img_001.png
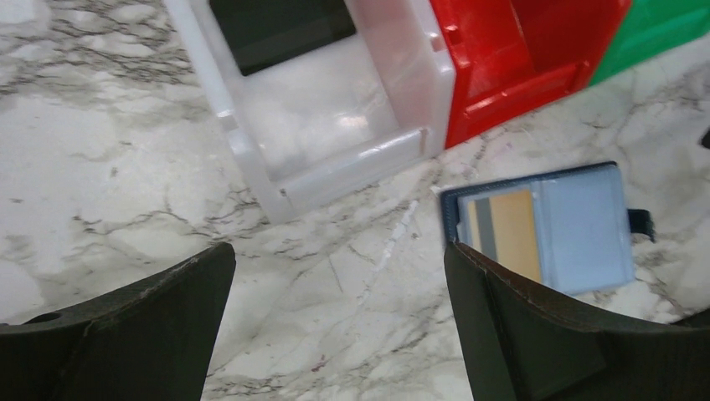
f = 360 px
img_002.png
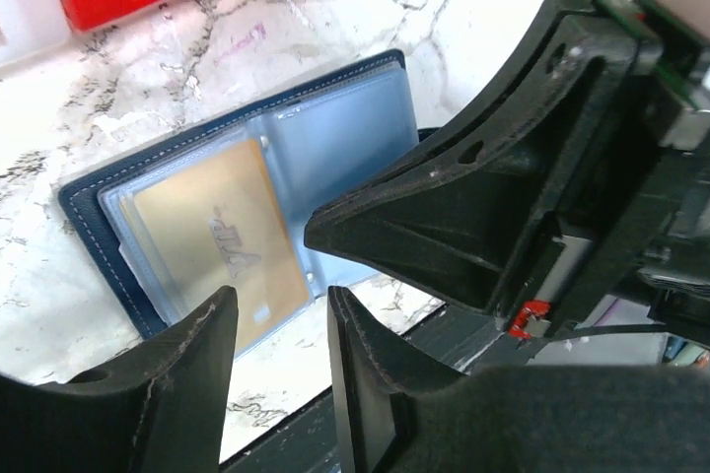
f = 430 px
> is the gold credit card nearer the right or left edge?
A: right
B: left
B
